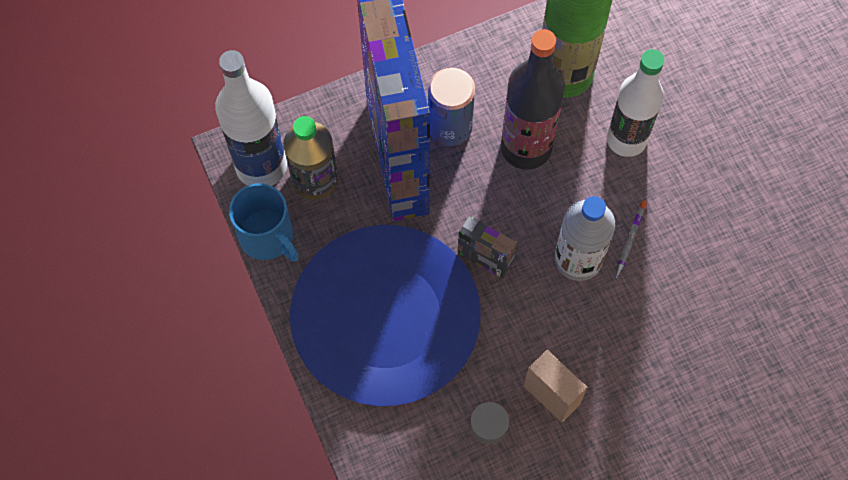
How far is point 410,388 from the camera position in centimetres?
170.6

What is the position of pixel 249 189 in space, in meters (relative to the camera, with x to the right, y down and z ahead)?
(-0.241, -0.070, 1.740)

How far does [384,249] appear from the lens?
70.26 inches

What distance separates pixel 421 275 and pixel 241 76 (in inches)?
15.42

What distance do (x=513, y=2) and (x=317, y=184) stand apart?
1094 millimetres

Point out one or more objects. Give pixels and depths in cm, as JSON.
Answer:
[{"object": "box", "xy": [554, 386], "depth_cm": 162.5}, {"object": "cylinder", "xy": [489, 423], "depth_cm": 167.0}]

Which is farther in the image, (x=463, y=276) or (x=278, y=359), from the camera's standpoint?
(x=278, y=359)

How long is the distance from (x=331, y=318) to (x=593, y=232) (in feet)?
1.265

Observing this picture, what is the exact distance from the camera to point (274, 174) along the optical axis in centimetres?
180.8

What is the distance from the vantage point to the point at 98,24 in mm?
2704

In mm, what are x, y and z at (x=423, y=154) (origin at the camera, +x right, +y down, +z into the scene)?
(-1, -111, 1629)

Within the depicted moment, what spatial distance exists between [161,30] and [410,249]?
1159 millimetres

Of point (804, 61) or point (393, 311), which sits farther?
point (804, 61)

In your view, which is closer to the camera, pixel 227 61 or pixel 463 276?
pixel 227 61

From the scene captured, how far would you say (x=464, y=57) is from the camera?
6.275ft

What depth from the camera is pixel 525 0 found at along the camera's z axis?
8.935 feet

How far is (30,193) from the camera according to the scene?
8.383 ft

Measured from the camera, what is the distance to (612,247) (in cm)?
179.6
